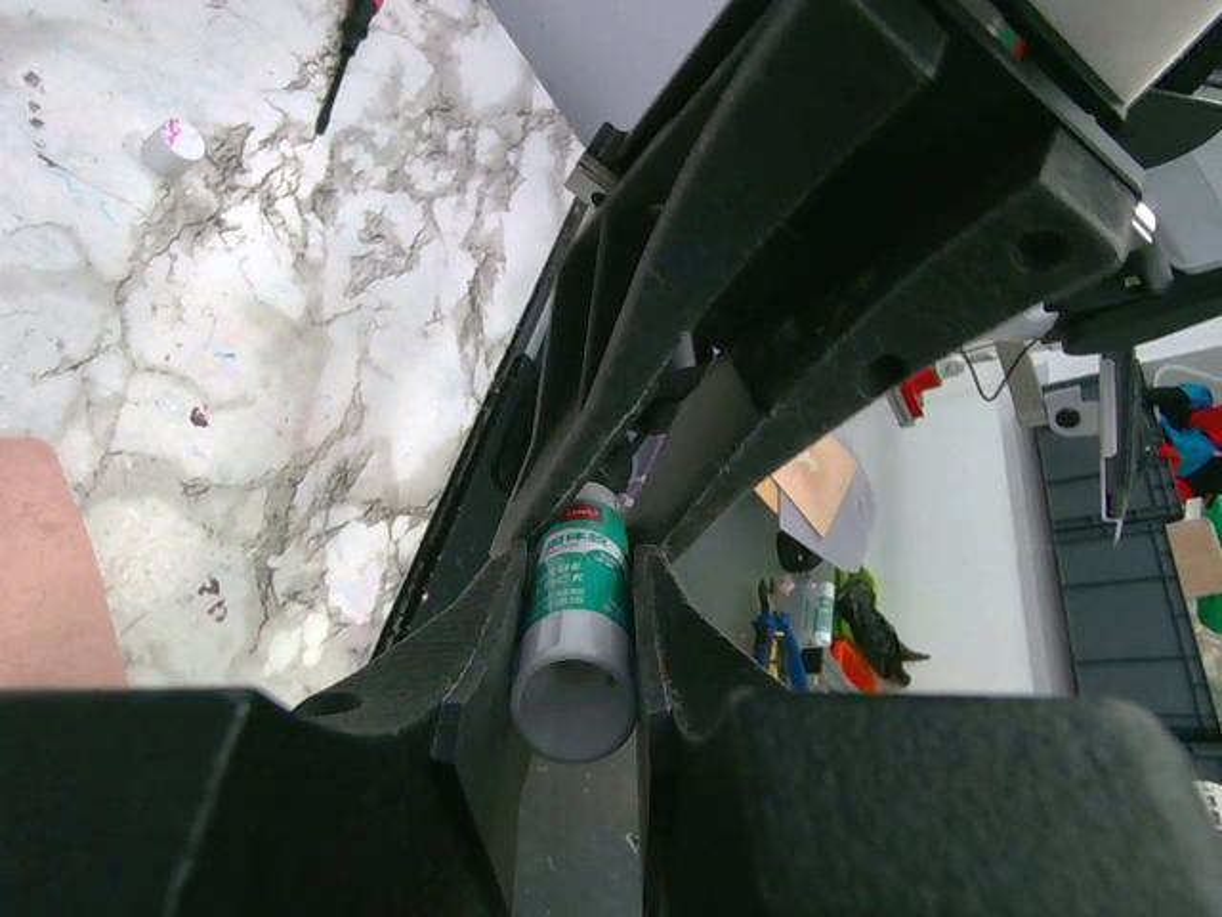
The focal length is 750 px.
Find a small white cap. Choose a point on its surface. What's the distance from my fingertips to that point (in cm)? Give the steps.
Where the fingertips would meet: at (583, 562), depth ≈ 14.9 cm
Small white cap: at (172, 148), depth ≈ 34.4 cm
Ahead = object depth - fingertip depth = 34.4 - 14.9 = 19.5 cm
Right of the fingertips ≈ -20.0 cm
Down from the fingertips ≈ -16.7 cm
Total distance = √(ahead² + right² + down²) = √(19.5² + (-20.0)² + (-16.7)²) = 32.5 cm
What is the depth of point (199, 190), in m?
0.371
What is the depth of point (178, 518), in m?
0.333
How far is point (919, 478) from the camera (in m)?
2.685
